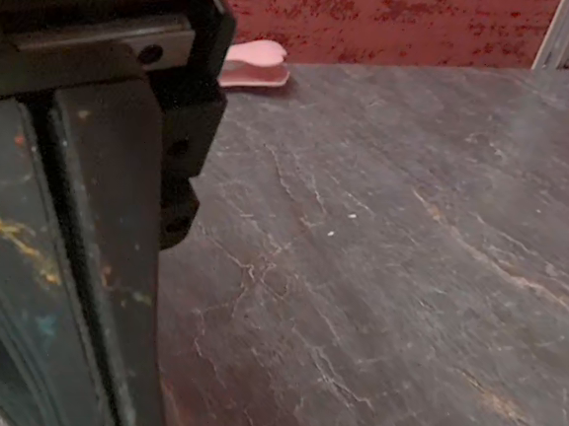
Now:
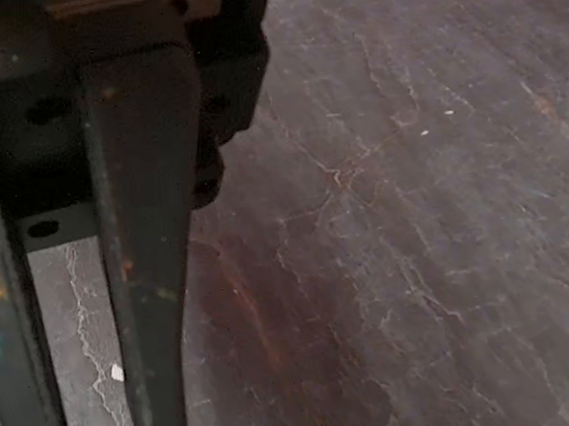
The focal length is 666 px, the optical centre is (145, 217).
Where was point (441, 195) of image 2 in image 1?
[347, 290]
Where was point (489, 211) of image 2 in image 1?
[391, 305]
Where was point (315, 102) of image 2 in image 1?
[230, 203]
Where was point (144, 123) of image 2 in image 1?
moved
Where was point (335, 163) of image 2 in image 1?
[249, 259]
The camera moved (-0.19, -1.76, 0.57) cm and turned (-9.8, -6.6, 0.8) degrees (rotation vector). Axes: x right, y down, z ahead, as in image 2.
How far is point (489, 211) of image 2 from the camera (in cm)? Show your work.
Same point in image 1: (391, 305)
Lens distortion: small, but non-square pixels can throw off triangulation
Depth by eye ≈ 38.1 cm
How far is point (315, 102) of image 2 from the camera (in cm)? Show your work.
Same point in image 1: (230, 203)
Lens distortion: small, but non-square pixels can throw off triangulation
Depth by eye ≈ 44.7 cm
